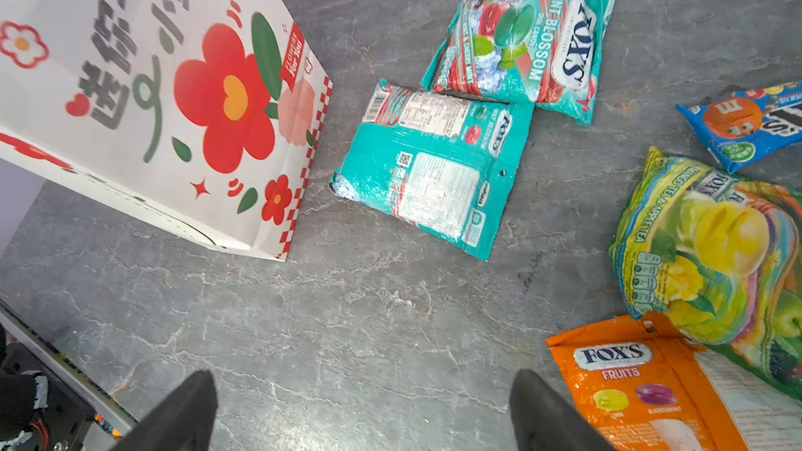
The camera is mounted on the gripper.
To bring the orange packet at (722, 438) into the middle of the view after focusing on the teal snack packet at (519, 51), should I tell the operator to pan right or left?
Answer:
right
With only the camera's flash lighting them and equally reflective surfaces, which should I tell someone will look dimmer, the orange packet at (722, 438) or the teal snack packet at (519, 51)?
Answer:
the teal snack packet
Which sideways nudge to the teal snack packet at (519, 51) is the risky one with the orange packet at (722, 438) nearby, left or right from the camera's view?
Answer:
right
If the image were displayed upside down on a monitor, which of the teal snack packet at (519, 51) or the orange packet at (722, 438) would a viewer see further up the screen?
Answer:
the orange packet
